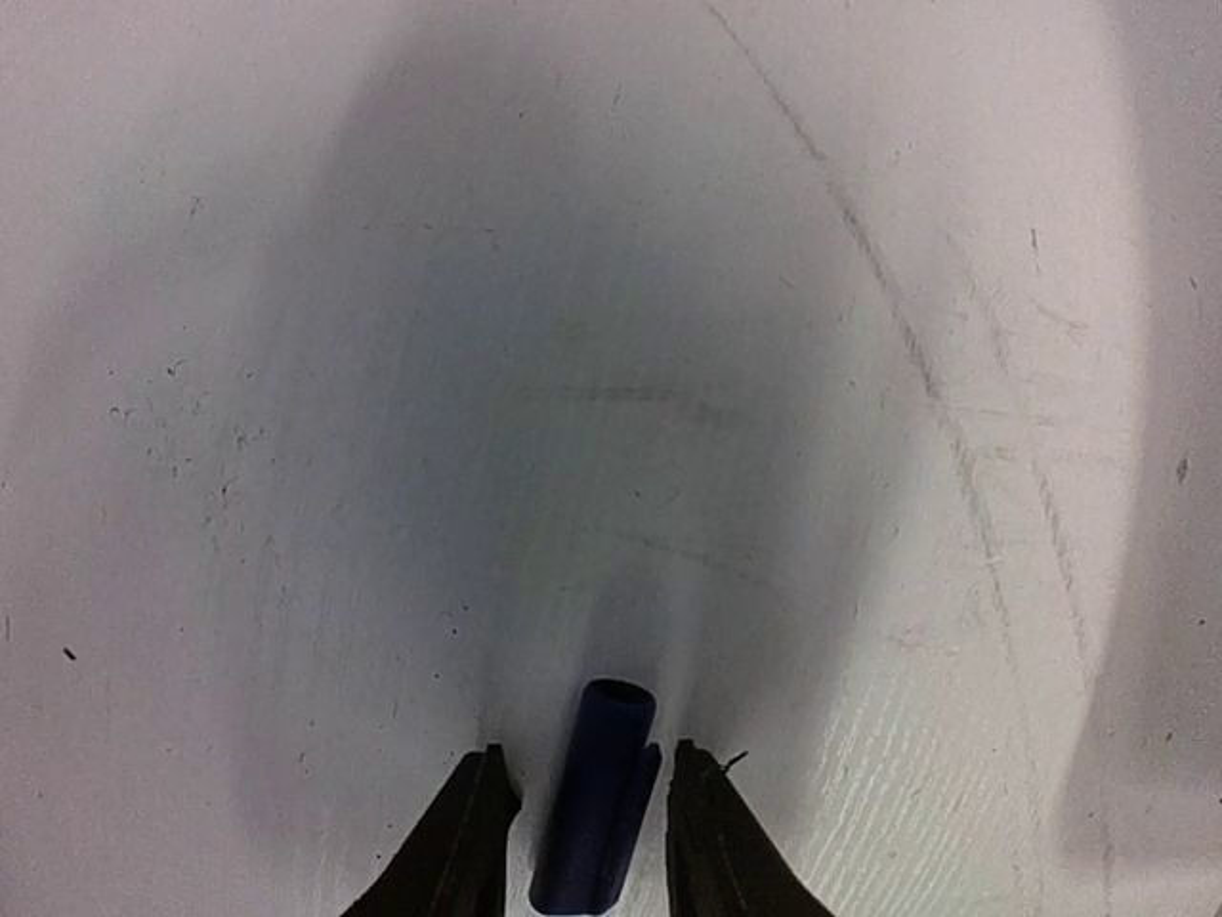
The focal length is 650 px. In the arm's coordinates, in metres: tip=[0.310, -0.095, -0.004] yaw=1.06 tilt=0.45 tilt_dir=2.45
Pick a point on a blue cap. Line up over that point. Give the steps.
Blue cap: pixel (596, 803)
Going straight down, the gripper lands at: (596, 775)
Gap right in the picture ≈ 0.000 m
Gap up in the picture ≈ -0.004 m
Picture right, in the arm's axes = (cos(yaw), sin(yaw)) = (cos(1.06), sin(1.06)) = (0.489, 0.872)
Picture up, in the arm's axes = (-sin(yaw), cos(yaw)) = (-0.872, 0.489)
Move = gap right × picture right + gap up × picture up = 0.000 × (0.489, 0.872) + (-0.004) × (-0.872, 0.489) = (0.003, -0.002) m
Goal = tip + move = (0.310, -0.095) + (0.003, -0.002) = (0.313, -0.097) m
Length of the move = √(0.003² + (-0.002)²) = 0.004 m
Lined up before the move (within 0.02 m)? 0.004 < 0.02, so yes
